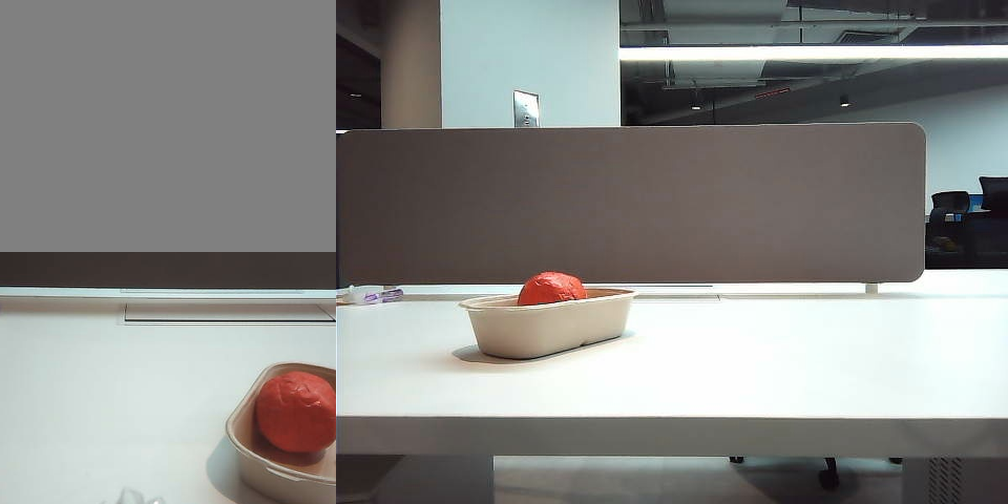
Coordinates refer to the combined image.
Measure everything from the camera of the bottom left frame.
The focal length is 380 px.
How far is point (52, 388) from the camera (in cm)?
46.8
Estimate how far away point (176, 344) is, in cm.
59.3
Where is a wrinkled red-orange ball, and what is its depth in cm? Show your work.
Position in the image: (298, 411)
Endpoints: (298, 371), (298, 453)
Span in pixels = 453 - 371 = 82 px
Real span: about 7.3 cm
Depth = focal length * real span / span in pixels = 380 * 7.3 / 82 = 33.8 cm
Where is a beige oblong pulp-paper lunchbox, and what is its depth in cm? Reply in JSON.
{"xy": [309, 482], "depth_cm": 26.8}
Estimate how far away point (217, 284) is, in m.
0.775
